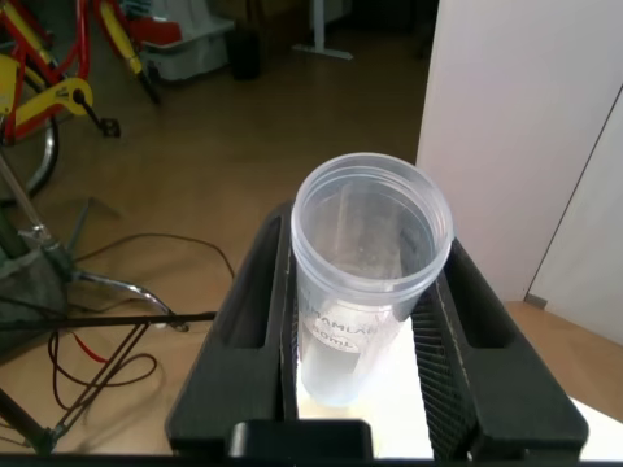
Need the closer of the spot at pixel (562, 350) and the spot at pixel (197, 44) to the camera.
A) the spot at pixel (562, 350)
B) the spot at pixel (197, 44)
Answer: A
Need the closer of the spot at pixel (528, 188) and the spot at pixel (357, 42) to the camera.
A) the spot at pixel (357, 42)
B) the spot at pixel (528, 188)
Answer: B
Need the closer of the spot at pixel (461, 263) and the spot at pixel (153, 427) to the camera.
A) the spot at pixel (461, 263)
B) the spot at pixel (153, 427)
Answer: A
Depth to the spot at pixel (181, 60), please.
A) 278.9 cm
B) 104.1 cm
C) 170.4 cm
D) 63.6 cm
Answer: A
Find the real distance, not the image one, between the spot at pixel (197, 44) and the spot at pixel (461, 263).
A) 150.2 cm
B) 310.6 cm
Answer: B
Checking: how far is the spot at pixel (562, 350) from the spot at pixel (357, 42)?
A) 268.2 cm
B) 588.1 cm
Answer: A
